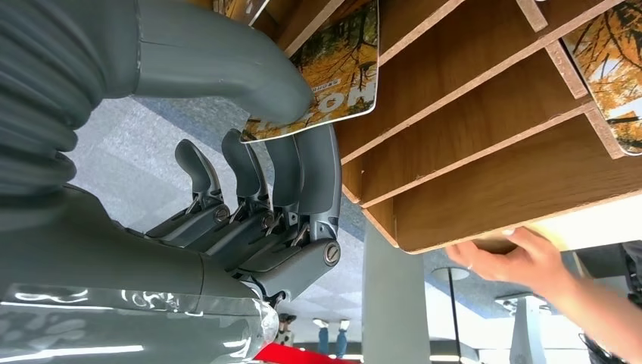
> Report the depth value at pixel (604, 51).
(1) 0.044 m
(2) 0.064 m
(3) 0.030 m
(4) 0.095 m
4
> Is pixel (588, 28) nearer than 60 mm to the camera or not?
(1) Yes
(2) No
2
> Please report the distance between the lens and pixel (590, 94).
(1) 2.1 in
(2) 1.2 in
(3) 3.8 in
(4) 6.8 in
3
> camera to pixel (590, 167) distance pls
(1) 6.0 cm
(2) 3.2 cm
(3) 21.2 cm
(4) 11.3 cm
4
